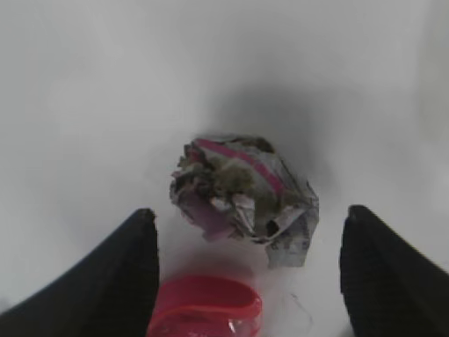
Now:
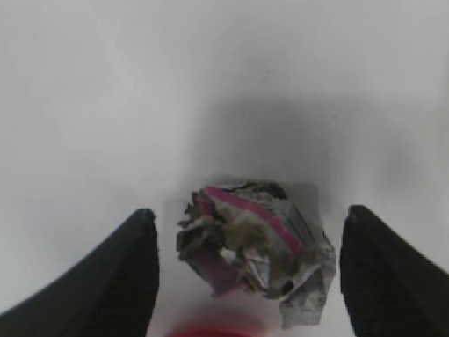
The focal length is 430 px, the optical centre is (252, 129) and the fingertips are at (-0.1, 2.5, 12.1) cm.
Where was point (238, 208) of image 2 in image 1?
[227, 156]
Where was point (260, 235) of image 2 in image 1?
[246, 178]
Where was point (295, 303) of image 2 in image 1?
[281, 246]
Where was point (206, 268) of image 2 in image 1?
[198, 213]
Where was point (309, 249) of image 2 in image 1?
[293, 193]
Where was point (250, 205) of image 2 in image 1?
[238, 155]
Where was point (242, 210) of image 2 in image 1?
[231, 158]
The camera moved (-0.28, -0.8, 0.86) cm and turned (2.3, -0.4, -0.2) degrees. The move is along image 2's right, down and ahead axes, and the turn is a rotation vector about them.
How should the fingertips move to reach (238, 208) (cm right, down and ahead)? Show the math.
Same point in image 1: (227, 156)
Lens distortion: small
Corrected for the turn = (227, 156) rotated by (-2.3, 0.4, 0.2) degrees = (230, 173)
Parallax in y = 173 - 208 = -35 px
Pixels from centre = 173 - 129 = 44 px
Depth = (focal length * move down - pixels from centre * move ahead) / parallax = (430 * (-0.8) - 44 * 0.86) / (-35) = (-344 - 37.84) / (-35) = -381.84 / (-35) = 10.9 cm
Right of the camera = (x - centre x) * depth / focal length = (238 - 252) * 10.9 / 430 = -0.4 cm
Down from the camera = (y - centre y) * depth / focal length = (208 - 129) * 10.9 / 430 = 2.0 cm
From the fingertips = (right, down, depth) - fingertips = (-0.4, 2.0, 10.9) - (-0.1, 2.5, 12.1) = (-0.3, -0.5, -1.2) cm
Between the fingers? maybe
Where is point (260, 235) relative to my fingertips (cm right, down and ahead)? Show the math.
Same point in image 1: (246, 178)
Lens distortion: small
Corrected for the turn = (246, 178) rotated by (-2.3, 0.4, 0.2) degrees = (249, 196)
Parallax in y = 196 - 235 = -39 px
Pixels from centre = 196 - 129 = 67 px
Depth = (focal length * move down - pixels from centre * move ahead) / parallax = (430 * (-0.8) - 67 * 0.86) / (-39) = (-344 - 57.62) / (-39) = -401.62 / (-39) = 10.3 cm
Right of the camera = (x - centre x) * depth / focal length = (260 - 252) * 10.3 / 430 = 0.2 cm
Down from the camera = (y - centre y) * depth / focal length = (235 - 129) * 10.3 / 430 = 2.5 cm
From the fingertips = (right, down, depth) - fingertips = (0.2, 2.5, 10.3) - (-0.1, 2.5, 12.1) = (0.3, 0.0, -1.8) cm
Between the fingers? yes
